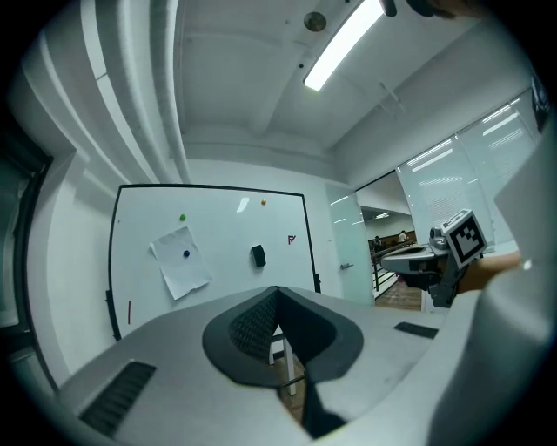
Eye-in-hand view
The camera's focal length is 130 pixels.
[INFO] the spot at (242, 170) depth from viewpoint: 5.4 feet.
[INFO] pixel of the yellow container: Not in frame.
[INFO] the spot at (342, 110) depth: 5.8 feet.
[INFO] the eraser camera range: 2.2 feet.
